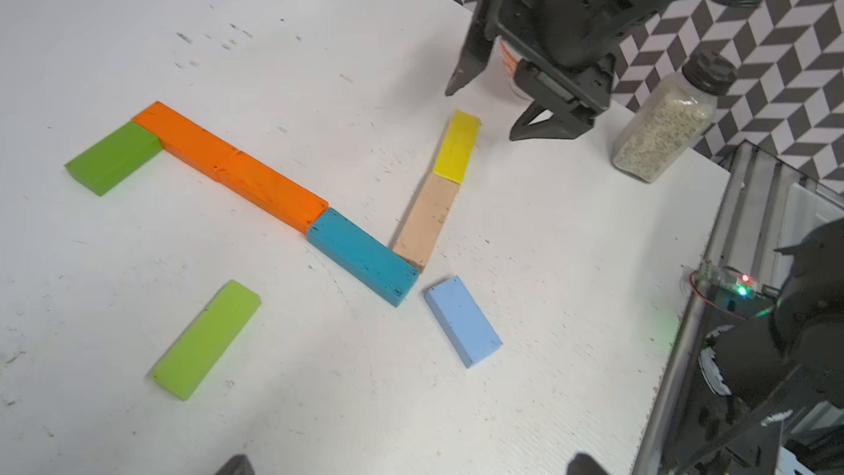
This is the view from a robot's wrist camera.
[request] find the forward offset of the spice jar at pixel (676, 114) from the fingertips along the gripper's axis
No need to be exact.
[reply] Approximately 0.31 meters.
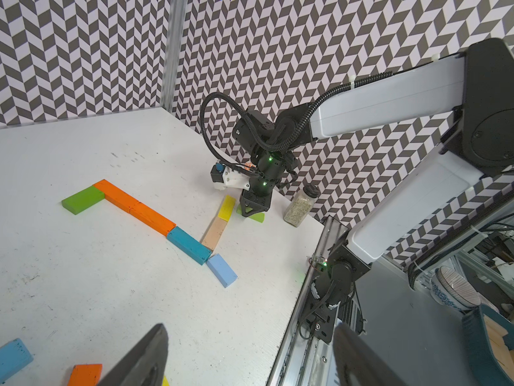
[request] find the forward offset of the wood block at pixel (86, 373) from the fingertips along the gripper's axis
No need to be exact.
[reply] Approximately 0.08 meters.
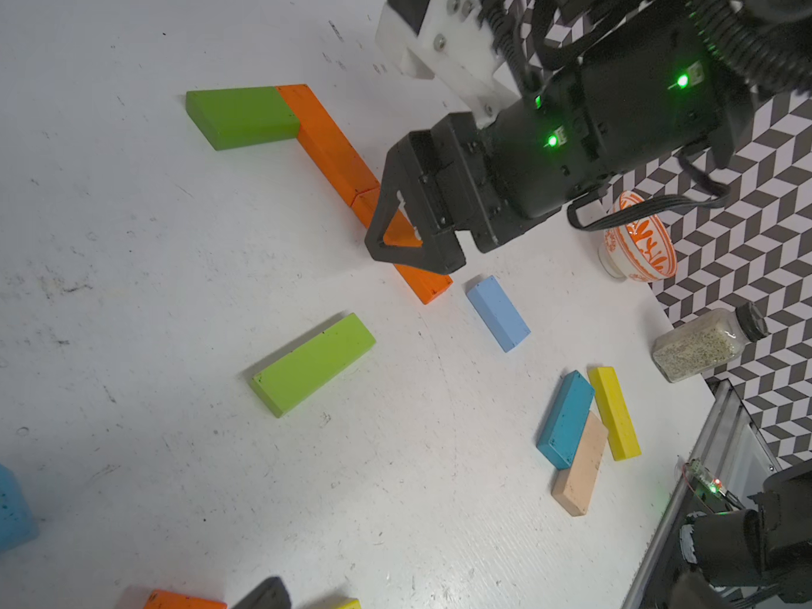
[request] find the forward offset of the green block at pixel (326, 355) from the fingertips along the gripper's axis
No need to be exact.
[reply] Approximately 0.16 meters.
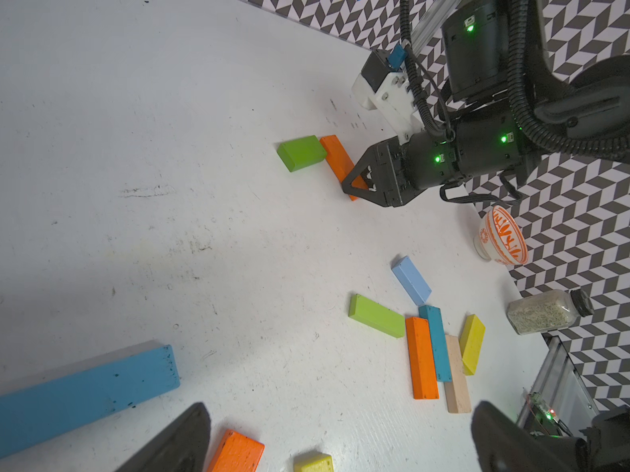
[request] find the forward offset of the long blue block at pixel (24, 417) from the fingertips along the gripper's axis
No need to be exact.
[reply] Approximately 0.03 meters.
